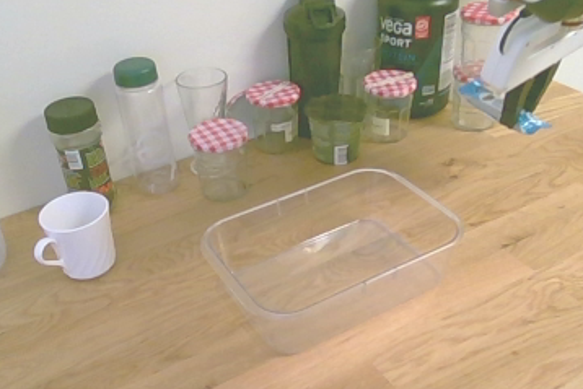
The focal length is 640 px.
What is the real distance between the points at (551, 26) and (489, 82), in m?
0.081
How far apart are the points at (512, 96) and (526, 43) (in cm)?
12.5
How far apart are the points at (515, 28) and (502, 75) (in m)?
0.051
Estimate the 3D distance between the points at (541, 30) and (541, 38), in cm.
1.3
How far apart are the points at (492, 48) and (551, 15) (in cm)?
13.3
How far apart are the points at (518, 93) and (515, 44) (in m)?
0.117
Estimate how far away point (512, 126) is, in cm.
80.6
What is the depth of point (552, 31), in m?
0.681
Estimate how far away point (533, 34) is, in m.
0.656
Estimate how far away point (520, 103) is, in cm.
77.0
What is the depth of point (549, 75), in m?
0.772
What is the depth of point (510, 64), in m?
0.670
